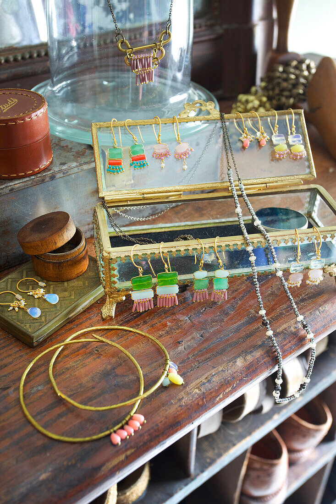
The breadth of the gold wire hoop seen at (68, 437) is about 2.6 inches.
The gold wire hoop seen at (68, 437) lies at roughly 13.8 inches from the camera.
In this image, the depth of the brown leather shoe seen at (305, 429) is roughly 22.4 inches.
